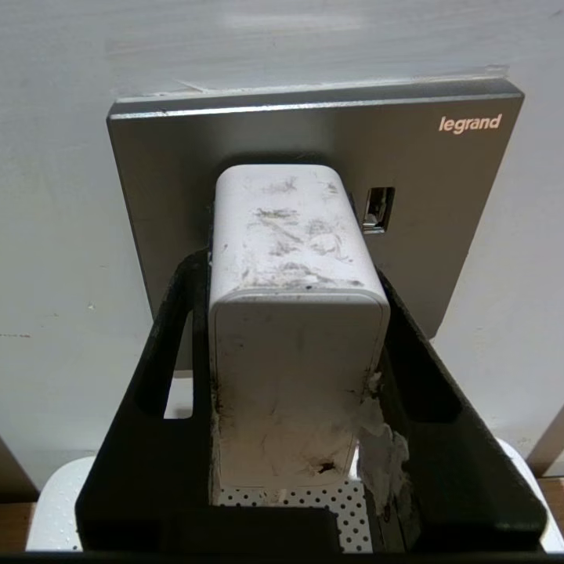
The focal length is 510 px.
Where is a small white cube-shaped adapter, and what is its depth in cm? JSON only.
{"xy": [298, 300], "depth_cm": 9.1}
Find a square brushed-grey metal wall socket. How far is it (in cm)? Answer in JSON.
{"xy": [410, 138], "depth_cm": 11.4}
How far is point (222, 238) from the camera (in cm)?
10.3
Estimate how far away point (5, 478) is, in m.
0.252
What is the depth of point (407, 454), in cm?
7.9
